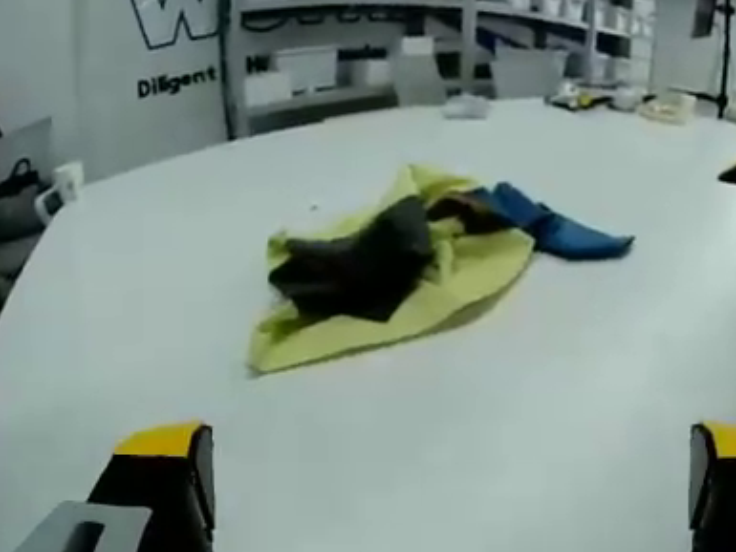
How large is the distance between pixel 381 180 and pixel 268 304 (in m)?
0.322

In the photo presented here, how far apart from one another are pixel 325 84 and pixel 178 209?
1991 mm

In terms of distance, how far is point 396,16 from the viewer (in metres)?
2.604

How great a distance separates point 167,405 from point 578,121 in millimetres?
1148

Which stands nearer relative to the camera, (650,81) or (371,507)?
(371,507)

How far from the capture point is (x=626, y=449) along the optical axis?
0.183 meters

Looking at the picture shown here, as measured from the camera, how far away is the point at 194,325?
334mm

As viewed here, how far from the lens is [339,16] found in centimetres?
242.6

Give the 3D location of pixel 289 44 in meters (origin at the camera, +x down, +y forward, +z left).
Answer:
(-1.506, 2.379, 0.599)

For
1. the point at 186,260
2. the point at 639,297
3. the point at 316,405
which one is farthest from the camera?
the point at 186,260

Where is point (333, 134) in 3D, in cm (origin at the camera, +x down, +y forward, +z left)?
(-33.2, 93.0, 9.1)

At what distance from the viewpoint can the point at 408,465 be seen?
20.6 centimetres

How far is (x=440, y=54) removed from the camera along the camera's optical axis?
2.719m

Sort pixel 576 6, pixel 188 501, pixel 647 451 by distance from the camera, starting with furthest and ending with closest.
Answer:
pixel 576 6 > pixel 647 451 > pixel 188 501

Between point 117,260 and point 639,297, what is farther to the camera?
point 117,260

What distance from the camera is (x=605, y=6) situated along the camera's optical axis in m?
2.779

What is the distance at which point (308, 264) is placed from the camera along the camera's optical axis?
338 mm

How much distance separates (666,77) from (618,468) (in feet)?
17.462

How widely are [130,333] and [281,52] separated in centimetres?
218.0

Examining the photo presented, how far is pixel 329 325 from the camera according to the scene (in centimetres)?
31.4

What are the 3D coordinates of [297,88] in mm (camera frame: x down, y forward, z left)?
(-1075, 2194, 459)

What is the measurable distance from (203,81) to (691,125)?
8.562ft

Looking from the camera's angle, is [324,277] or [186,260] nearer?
[324,277]
